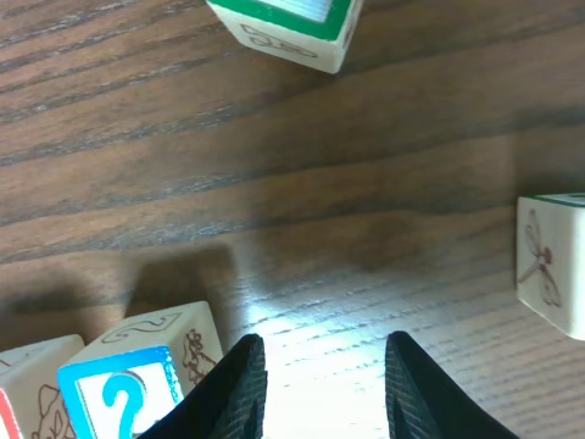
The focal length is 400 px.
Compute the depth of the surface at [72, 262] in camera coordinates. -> 12.8 cm
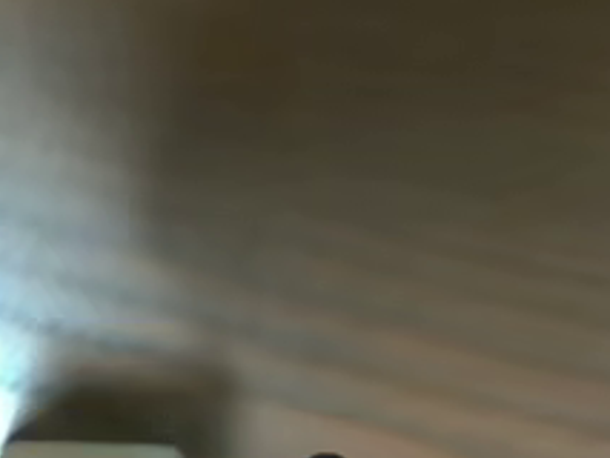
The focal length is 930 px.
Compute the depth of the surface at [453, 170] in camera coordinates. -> 15.0 cm
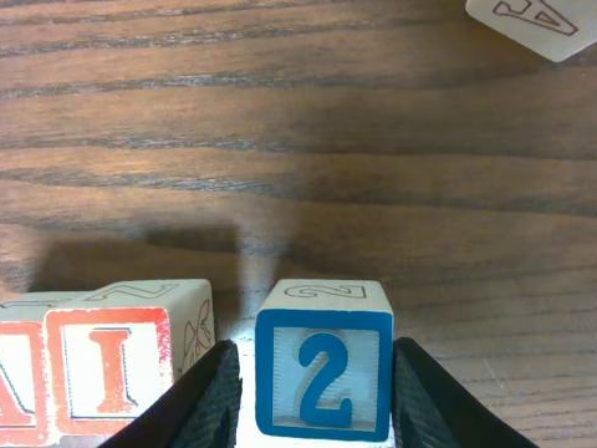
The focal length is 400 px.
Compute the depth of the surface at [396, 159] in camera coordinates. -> 11.2 cm
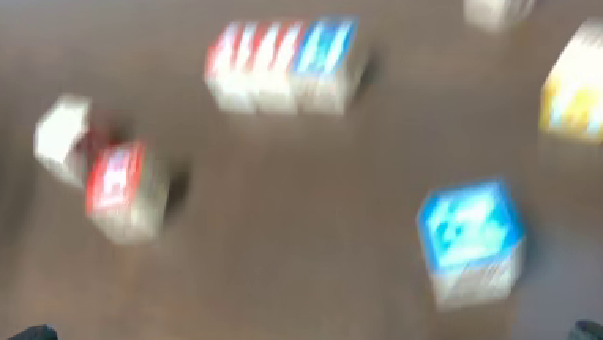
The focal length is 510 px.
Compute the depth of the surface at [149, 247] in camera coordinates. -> 27.7 cm
